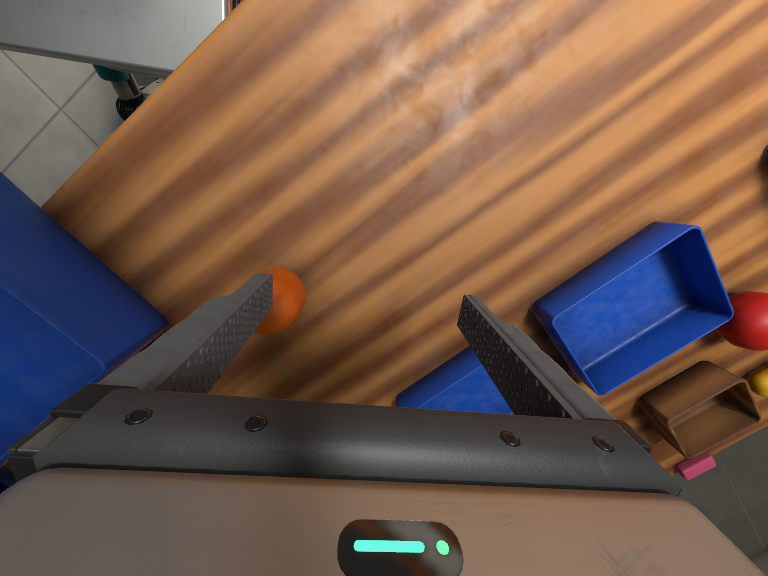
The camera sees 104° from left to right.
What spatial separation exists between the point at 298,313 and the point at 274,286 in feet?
0.127

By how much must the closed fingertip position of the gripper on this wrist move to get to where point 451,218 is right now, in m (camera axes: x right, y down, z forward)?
(0.089, -0.089, 0.143)

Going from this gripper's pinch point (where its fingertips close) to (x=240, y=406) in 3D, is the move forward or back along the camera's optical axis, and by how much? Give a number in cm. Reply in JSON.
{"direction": "back", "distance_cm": 13.8}

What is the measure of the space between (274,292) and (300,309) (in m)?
0.037

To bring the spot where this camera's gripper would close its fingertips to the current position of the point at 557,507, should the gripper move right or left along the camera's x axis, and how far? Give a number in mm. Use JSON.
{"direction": "right", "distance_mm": 42}

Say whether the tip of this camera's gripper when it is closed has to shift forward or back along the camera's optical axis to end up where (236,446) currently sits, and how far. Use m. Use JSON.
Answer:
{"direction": "back", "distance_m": 0.148}

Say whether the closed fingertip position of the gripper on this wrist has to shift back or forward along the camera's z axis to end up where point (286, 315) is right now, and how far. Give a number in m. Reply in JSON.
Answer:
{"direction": "forward", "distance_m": 0.086}

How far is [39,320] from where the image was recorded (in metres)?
0.359

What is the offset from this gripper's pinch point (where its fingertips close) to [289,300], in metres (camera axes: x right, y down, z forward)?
(-0.082, 0.003, 0.088)

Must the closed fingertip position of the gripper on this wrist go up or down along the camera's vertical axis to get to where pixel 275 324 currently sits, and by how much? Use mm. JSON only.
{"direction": "down", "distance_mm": 27}

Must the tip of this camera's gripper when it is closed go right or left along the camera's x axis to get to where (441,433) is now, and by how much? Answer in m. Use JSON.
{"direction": "right", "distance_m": 0.024}

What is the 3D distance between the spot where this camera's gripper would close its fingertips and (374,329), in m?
0.188

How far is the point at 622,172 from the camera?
345mm

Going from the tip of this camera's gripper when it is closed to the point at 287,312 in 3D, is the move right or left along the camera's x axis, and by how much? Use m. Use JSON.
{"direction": "left", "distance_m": 0.084}

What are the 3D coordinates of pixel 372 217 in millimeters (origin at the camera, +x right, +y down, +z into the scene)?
(-13, -81, 346)

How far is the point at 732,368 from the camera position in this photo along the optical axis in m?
0.442

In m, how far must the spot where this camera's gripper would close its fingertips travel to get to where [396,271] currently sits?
0.164

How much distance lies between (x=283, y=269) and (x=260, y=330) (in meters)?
0.072

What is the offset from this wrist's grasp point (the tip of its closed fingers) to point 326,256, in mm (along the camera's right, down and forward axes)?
(-58, -46, 149)

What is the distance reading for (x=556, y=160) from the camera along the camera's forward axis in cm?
33.7
